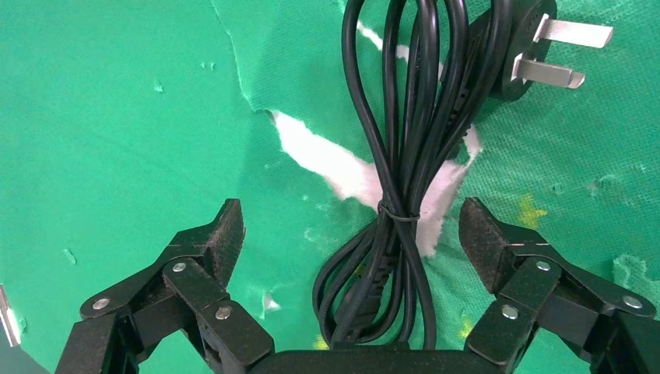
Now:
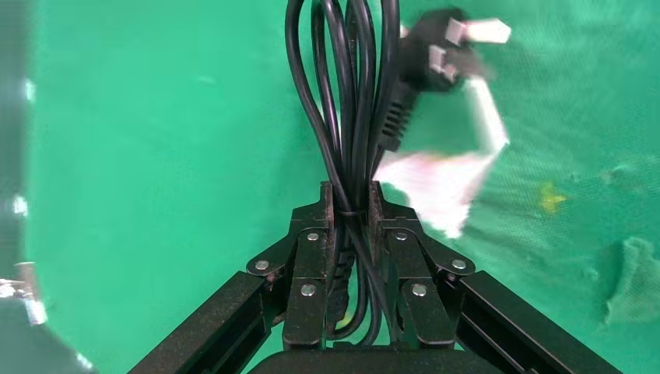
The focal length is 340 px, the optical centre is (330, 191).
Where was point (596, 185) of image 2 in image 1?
[581, 197]
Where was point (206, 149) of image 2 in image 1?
[166, 163]
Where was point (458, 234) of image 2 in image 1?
[432, 252]
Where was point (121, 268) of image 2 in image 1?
[90, 288]
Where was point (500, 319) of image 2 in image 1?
on the gripper
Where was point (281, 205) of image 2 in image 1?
[247, 221]
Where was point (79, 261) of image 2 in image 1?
[48, 281]
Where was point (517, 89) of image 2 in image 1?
hidden
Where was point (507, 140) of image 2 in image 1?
[480, 149]
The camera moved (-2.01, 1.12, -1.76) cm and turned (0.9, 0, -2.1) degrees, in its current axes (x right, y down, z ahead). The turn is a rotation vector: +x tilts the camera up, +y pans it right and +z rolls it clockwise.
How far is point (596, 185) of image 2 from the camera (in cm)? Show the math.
Same point in image 1: (581, 197)
Lens distortion: small
Corrected for the turn = (581, 197) rotated by (-0.9, 0, 2.1) degrees = (581, 212)
Parallax in y = 212 − 185 = 27 px
Pixels from centre = 212 − 191 = 21 px
Depth = (focal length × move down − pixels from centre × move ahead) / parallax = (340 × 1.12 − 21 × (-1.76)) / 27 = (380.8 − (-36.96)) / 27 = 417.76 / 27 = 15.5 cm
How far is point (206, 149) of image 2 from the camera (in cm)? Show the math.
Same point in image 1: (166, 163)
Lens distortion: small
Corrected for the turn = (166, 163) rotated by (-0.9, 0, 2.1) degrees = (167, 162)
Parallax in x = 167 − 206 = -39 px
Pixels from centre = 167 − 330 = -163 px
Depth = (focal length × move right − pixels from centre × move ahead) / parallax = (340 × (-2.01) − (-163) × (-1.76)) / (-39) = (-683.4 − 286.88) / (-39) = -970.28 / (-39) = 24.9 cm
